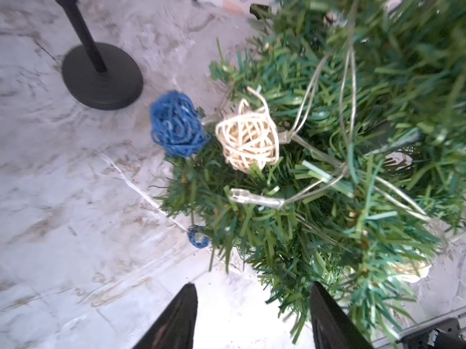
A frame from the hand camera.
Given the microphone stand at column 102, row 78 and the cream ball, the closer one to the gripper is the cream ball.
